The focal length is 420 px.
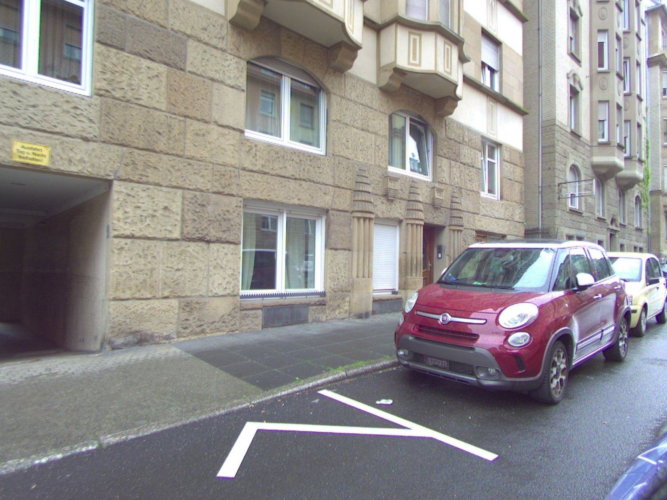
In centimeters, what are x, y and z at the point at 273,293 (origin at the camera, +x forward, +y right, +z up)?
(771, -111, -76)

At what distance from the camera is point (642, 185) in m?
26.3

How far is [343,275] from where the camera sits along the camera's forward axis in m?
8.73

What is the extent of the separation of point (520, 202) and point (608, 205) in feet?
32.8

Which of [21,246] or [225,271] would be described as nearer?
[225,271]

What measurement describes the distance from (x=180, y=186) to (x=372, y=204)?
4.22 m

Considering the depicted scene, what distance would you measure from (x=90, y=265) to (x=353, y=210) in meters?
5.01

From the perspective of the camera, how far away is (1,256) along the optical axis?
12.0m

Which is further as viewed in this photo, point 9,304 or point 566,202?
point 566,202

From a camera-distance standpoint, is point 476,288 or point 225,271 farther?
point 225,271

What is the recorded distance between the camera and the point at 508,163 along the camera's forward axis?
14.0 meters

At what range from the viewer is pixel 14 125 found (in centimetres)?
490

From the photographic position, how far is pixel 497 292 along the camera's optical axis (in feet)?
15.0

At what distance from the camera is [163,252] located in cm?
621

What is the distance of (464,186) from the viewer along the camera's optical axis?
12.1m

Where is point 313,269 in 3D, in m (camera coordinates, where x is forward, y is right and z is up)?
(8.76, -0.42, -0.39)

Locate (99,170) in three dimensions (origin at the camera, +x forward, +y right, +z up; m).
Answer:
(5.56, -3.17, 1.03)

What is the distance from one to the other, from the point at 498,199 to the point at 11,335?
44.6 ft

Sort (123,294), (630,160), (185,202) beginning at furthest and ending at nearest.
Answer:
(630,160) > (185,202) > (123,294)

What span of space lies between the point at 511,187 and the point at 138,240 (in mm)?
11925

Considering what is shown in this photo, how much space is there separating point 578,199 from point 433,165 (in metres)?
11.4

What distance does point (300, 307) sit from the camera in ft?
26.8

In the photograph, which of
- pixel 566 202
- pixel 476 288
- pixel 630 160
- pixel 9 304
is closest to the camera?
pixel 476 288
